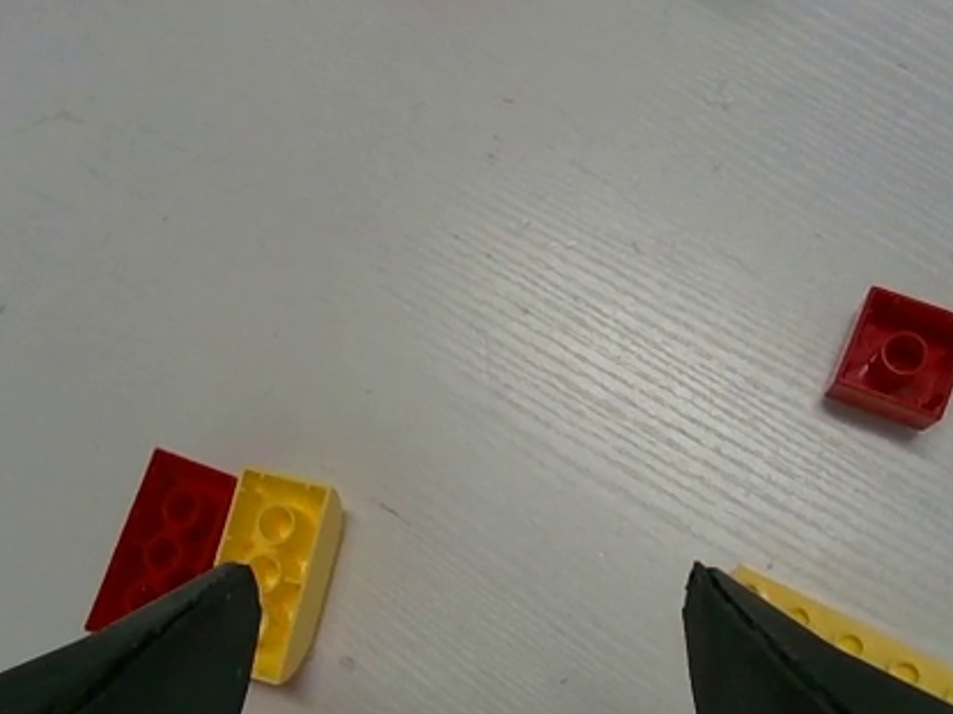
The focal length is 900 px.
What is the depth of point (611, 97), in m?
0.310
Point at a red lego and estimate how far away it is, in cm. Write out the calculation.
Location: (903, 359)
Edge pixels: (880, 415), (924, 304)
Span in pixels = √((924 - 880)² + (415 - 304)²) = 119 px
Actual span ≈ 3.5 cm
Distance = focal length × actual span / span in pixels = 900 × 3.5 / 119 = 26.5 cm
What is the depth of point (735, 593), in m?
0.131
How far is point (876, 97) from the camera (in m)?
0.296
